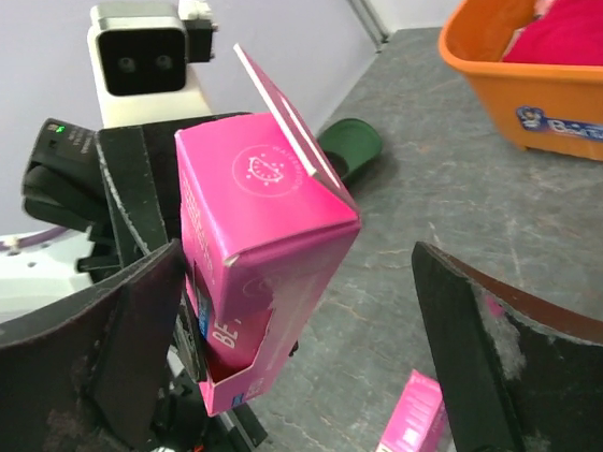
**Question:** How close are the fingertips to the pink box at pixel x=417, y=422, distance-wise (inches)? A rough figure will do.
**Answer:** 13 in

